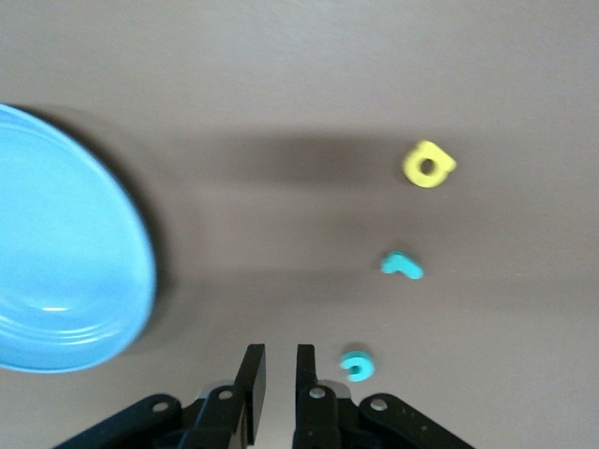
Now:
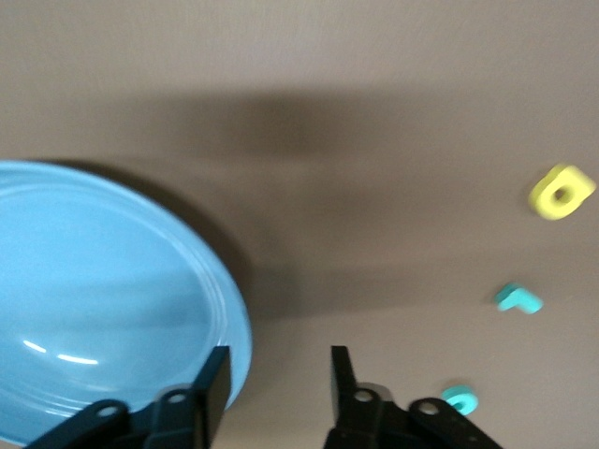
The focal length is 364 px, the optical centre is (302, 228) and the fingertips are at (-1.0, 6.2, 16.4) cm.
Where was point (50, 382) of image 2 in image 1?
out of view
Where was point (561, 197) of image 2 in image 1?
[428, 170]
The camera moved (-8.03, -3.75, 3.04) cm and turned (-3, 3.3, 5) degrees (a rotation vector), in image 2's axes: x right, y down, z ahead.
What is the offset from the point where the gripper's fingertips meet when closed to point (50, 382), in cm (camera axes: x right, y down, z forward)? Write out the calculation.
Same point in image 1: out of view, so can't triangulate
Estimated depth ≈ 23.4 cm
Right of the camera ≈ -16.4 cm
Down from the camera ≈ 10.0 cm
Offset = (right, down, depth) − fingertips = (-16.4, 10.0, 23.4) − (-1.0, 6.2, 16.4) = (-15.4, 3.8, 7.0) cm
Between the fingers? no
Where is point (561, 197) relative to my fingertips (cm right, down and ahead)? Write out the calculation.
Same point in image 1: (428, 170)
Lens distortion: small
Without the rotation = (428, 170) rotated by (3, -3.3, -5) degrees = (400, 142)
Disparity in x = 400 − 561 = -161 px
Pixels from centre = 400 − 302 = 98 px
Depth = (focal length × move right − pixels from centre × move ahead) / disparity = (364 × (-8.03) − 98 × 3.04) / (-161) = (-2922.92 − 297.92) / (-161) = -3220.84 / (-161) = 20.0 cm
Right of the camera ≈ 14.4 cm
Down from the camera ≈ -1.7 cm
Offset = (right, down, depth) − fingertips = (14.4, -1.7, 20.0) − (-1.0, 6.2, 16.4) = (15.4, -7.9, 3.6) cm
Between the fingers? no
